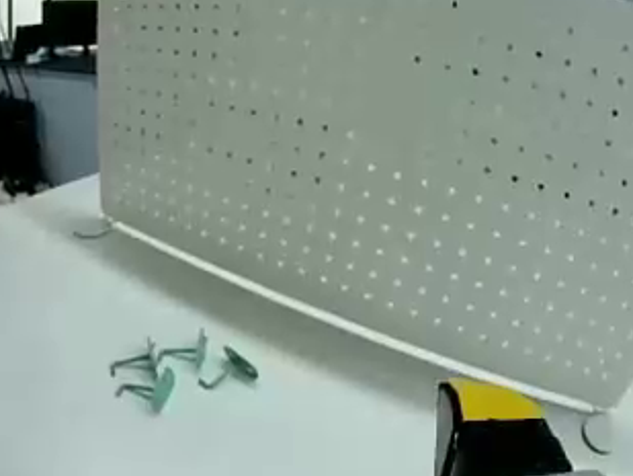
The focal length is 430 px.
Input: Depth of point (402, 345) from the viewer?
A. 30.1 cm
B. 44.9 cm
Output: B.
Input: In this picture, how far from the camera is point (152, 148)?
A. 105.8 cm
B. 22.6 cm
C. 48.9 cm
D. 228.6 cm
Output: C.
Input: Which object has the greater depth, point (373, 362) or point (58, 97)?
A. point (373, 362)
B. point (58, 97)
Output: B.
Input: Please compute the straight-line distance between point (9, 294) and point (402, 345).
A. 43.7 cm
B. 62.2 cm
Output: A.
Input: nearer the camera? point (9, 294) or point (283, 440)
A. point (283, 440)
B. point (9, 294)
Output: A.
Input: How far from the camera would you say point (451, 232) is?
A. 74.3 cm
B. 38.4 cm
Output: B.
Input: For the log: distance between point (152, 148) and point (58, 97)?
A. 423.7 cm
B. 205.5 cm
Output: B.
